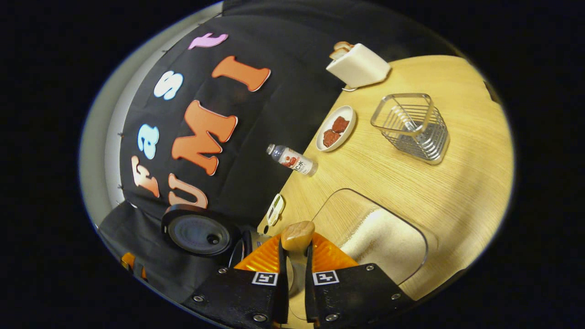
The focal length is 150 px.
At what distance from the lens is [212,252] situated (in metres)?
0.399

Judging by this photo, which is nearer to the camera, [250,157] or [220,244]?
[220,244]

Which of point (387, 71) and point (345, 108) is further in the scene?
point (345, 108)

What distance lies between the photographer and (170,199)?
0.700 m

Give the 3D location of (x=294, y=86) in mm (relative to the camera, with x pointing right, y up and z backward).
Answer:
(0, 443, -605)

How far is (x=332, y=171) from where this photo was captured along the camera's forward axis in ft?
1.402

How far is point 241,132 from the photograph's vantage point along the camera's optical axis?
2.124ft

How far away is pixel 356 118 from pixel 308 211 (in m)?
0.378

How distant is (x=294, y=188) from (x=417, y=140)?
0.555 meters

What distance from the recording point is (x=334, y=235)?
0.281 m

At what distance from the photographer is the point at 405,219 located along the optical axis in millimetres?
162

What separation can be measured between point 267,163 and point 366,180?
525 millimetres

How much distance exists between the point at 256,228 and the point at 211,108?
0.854m

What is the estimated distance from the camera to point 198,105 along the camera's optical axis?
549 millimetres

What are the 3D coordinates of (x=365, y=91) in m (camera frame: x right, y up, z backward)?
(0.258, 0.311, -0.414)

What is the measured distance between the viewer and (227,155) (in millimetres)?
670

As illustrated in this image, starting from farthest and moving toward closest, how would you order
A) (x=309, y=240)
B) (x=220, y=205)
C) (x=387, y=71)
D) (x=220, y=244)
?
1. (x=220, y=205)
2. (x=220, y=244)
3. (x=387, y=71)
4. (x=309, y=240)
